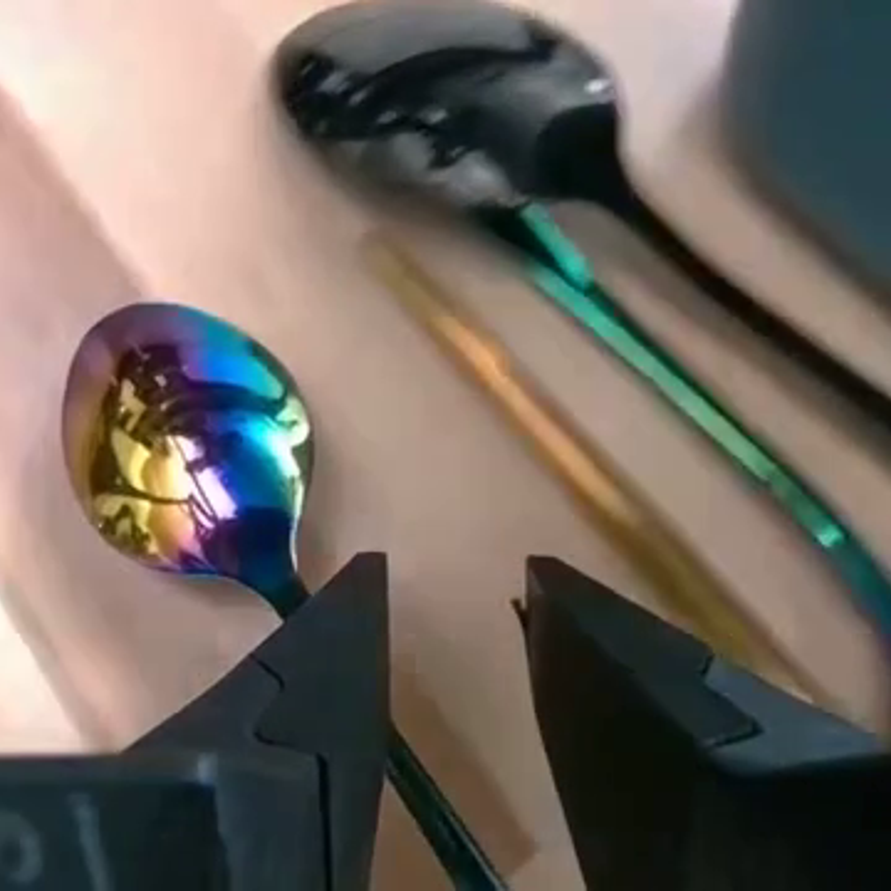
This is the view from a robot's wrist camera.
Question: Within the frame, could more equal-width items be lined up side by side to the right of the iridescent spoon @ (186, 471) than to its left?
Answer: yes

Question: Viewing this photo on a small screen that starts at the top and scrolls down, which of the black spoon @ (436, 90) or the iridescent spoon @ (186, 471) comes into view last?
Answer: the iridescent spoon

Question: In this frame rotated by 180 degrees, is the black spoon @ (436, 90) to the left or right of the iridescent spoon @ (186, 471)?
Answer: left

